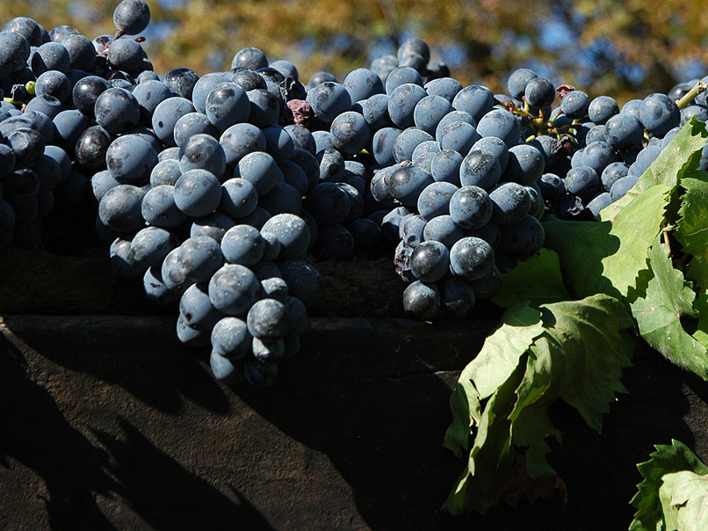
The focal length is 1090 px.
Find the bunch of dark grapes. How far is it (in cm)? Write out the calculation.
Pixel: (436, 176)
Endpoints: (372, 63), (497, 289)
Apparent size = sqrt((497 - 372)^2 + (289 - 63)^2) = 258 px
Real size: about 10.9 cm
Distance = focal length * real size / apparent size = 1090 * 10.9 / 258 = 46.1 cm
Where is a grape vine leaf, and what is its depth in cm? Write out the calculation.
Pixel: (531, 388)
Endpoints: (444, 508), (610, 297)
Apparent size = sqrt((610 - 444)^2 + (508 - 297)^2) = 268 px
Real size: about 10.7 cm
Distance = focal length * real size / apparent size = 1090 * 10.7 / 268 = 43.5 cm
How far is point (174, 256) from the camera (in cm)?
40.7
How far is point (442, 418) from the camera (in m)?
0.448
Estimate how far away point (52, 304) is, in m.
0.432
